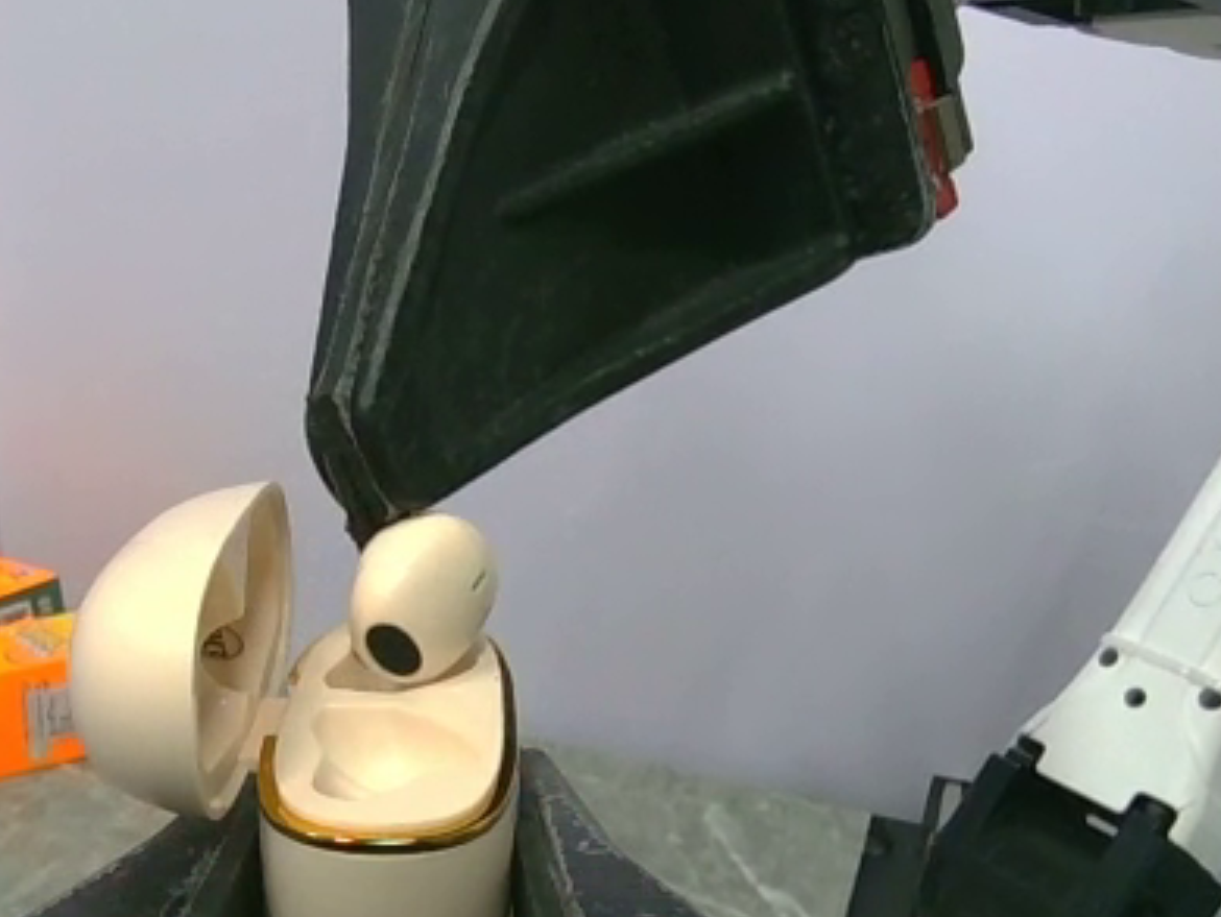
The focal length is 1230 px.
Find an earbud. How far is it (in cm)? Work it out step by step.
Position in the image: (421, 596)
Opposite edges: (424, 517), (424, 680)
Span in the image = 680 - 517 = 163 px
True span ≈ 1.6 cm
Distance = focal length × true span / span in the image = 1230 × 1.6 / 163 = 12.1 cm
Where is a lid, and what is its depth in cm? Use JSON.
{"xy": [180, 643], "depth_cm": 9.9}
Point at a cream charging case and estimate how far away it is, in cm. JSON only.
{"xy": [386, 783], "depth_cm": 11.1}
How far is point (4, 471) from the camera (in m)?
0.949
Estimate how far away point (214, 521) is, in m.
0.118
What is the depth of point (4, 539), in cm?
97.4
